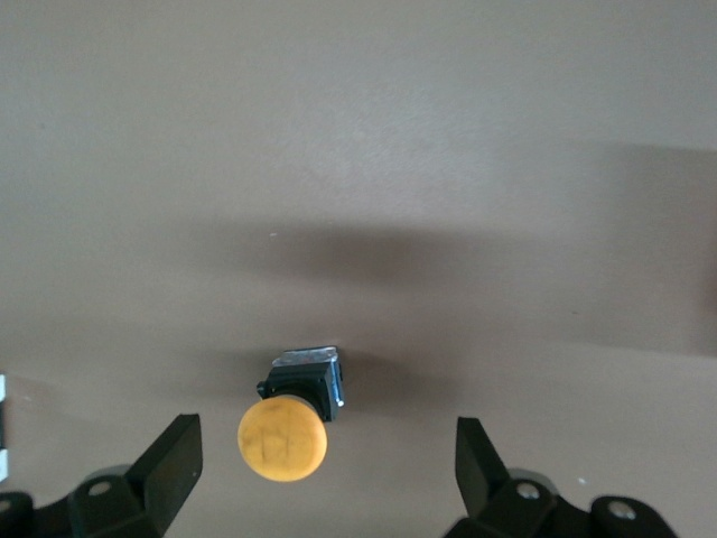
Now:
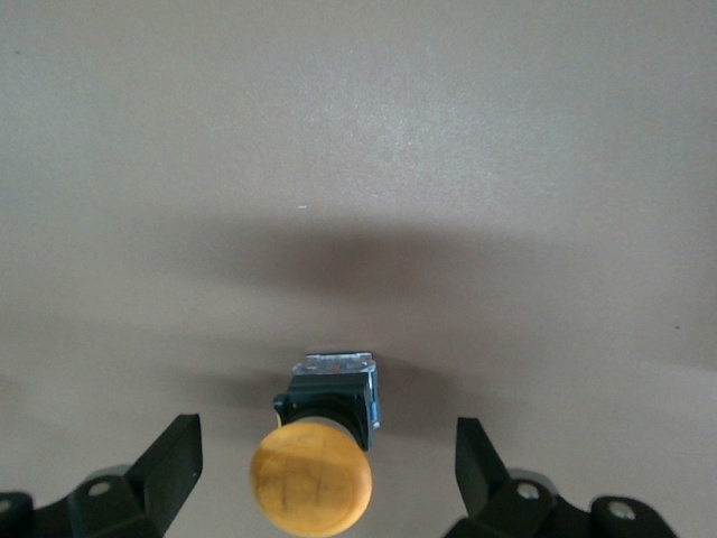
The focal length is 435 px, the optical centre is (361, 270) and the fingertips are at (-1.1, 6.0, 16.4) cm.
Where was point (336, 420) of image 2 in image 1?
[302, 397]
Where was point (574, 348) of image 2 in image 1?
[496, 332]
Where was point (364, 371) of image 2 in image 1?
[327, 361]
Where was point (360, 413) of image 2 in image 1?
[322, 392]
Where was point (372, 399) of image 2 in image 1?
[334, 382]
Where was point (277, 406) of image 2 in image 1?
[259, 390]
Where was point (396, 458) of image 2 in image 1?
[361, 431]
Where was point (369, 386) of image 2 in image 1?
[331, 372]
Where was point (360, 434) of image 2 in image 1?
[322, 408]
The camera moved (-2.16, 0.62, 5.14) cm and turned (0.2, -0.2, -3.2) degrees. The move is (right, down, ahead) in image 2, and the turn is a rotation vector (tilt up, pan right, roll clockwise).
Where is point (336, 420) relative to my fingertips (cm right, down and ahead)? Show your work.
Match in image 1: (302, 397)
Lens distortion: small
With the camera's turn undone = (302, 397) rotated by (-0.2, 0.2, 3.2) degrees = (296, 395)
Disparity in x = 296 − 336 = -40 px
Pixels from centre = 296 − 361 = -65 px
Depth = (focal length × move right − pixels from centre × move ahead) / disparity = (435 × (-2.16) − (-65) × 5.14) / (-40) = (-939.6 − (-334.1)) / (-40) = -605.5 / (-40) = 15.1 cm
Right of the camera = (x − centre x) × depth / focal length = (336 − 361) × 15.1 / 435 = -0.9 cm
Down from the camera = (y − centre y) × depth / focal length = (420 − 270) × 15.1 / 435 = 5.2 cm
Offset = (right, down, depth) − fingertips = (-0.9, 5.2, 15.1) − (-1.1, 6.0, 16.4) = (0.2, -0.8, -1.3) cm
Between the fingers? yes
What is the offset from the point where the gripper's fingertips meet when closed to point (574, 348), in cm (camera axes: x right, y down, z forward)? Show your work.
Match in image 1: (496, 332)
Lens distortion: small
With the camera's turn undone = (496, 332) rotated by (-0.2, 0.2, 3.2) degrees = (494, 341)
Disparity in x = 494 − 574 = -80 px
Pixels from centre = 494 − 361 = 133 px
Depth = (focal length × move right − pixels from centre × move ahead) / disparity = (435 × (-2.16) − 133 × 5.14) / (-80) = (-939.6 − 683.62) / (-80) = -1623.22 / (-80) = 20.3 cm
Right of the camera = (x − centre x) × depth / focal length = (574 − 361) × 20.3 / 435 = 9.9 cm
Down from the camera = (y − centre y) × depth / focal length = (348 − 270) × 20.3 / 435 = 3.6 cm
Offset = (right, down, depth) − fingertips = (9.9, 3.6, 20.3) − (-1.1, 6.0, 16.4) = (11.0, -2.4, 3.9) cm
Between the fingers? no
